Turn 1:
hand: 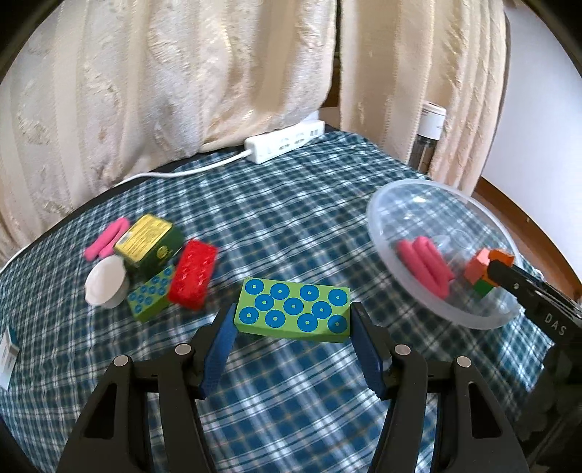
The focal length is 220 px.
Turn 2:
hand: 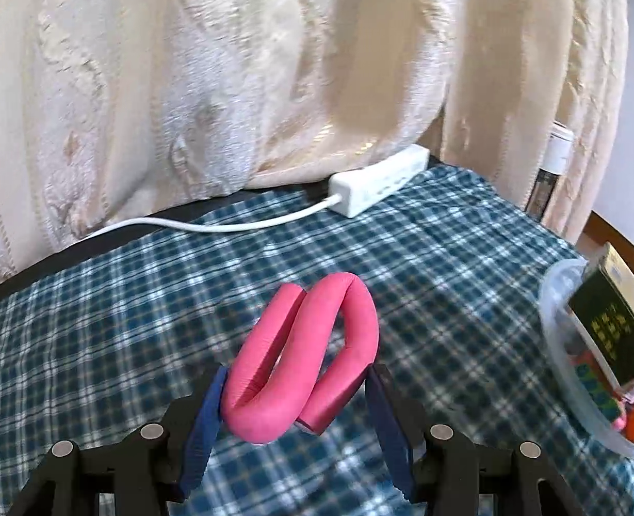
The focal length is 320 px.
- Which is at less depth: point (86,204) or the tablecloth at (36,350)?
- the tablecloth at (36,350)
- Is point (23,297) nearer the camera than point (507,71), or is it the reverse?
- point (23,297)
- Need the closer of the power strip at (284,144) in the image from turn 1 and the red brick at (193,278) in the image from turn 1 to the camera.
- the red brick
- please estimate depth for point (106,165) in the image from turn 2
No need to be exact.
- about 26 cm
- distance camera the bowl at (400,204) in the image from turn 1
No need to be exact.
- about 28 cm
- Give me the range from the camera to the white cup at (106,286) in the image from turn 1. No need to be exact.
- about 17 cm
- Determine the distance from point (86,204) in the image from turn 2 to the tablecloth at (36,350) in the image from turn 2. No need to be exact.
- about 17 cm
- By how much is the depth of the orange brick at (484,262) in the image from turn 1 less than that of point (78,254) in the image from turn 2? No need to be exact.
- 12 cm
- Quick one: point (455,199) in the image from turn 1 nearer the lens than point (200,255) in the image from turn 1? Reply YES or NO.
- NO
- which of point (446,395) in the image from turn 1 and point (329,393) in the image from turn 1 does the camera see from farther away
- point (329,393) in the image from turn 1
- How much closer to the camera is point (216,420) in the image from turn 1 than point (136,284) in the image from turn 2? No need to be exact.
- 14 cm
